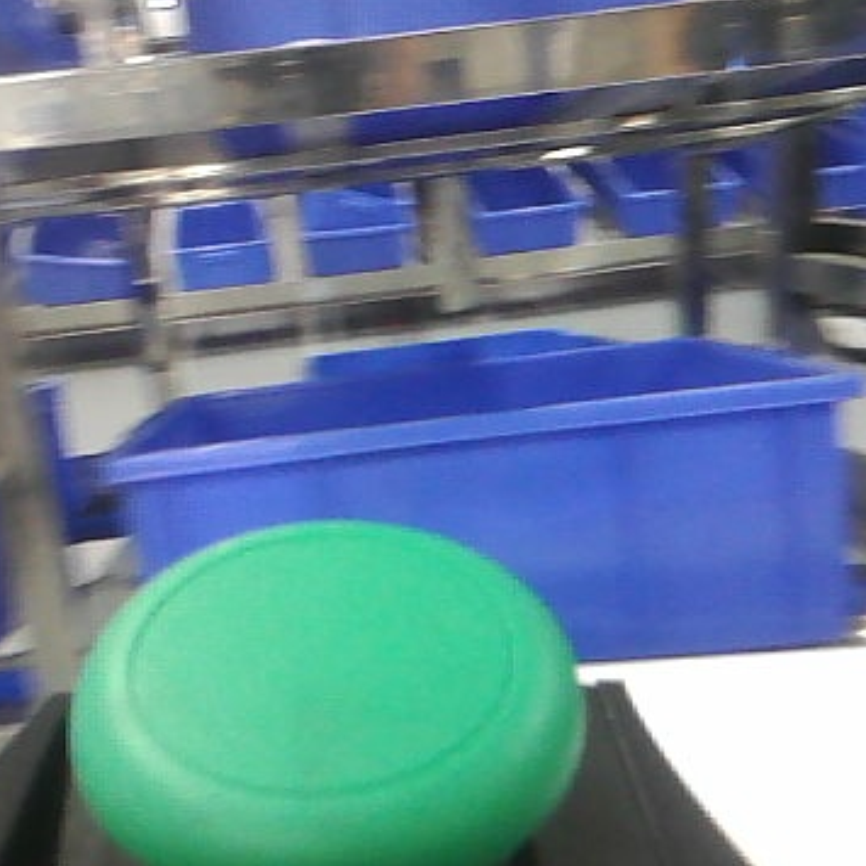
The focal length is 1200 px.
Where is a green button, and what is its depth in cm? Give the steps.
Position in the image: (327, 723)
Edge pixels: (74, 718), (582, 718)
Apparent size = 582 - 74 = 508 px
Actual size ≈ 3.6 cm
Distance from the camera = focal length · actual size / apparent size = 1200 · 3.6 / 508 = 8.5 cm
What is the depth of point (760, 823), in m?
0.538
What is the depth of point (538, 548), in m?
0.750
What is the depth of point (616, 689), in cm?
10.8
